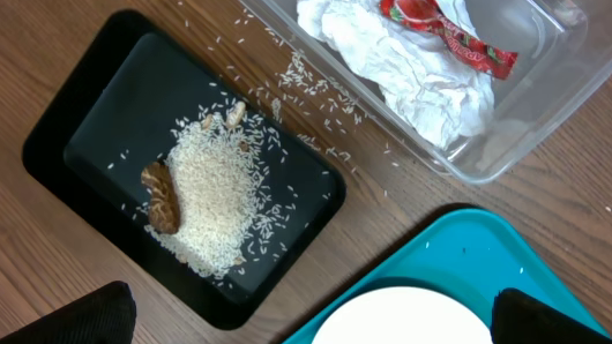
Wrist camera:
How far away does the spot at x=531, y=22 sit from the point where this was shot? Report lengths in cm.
Around 33.5 centimetres.
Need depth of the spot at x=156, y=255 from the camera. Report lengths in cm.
I'd say 38.1 centimetres.
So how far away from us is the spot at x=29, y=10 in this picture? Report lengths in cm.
Close to 38.9 centimetres.
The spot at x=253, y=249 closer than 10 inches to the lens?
No.
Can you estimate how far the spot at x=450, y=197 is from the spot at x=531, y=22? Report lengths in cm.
They're about 17.7 centimetres apart.
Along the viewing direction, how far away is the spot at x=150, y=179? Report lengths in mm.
I'd say 365 millimetres.
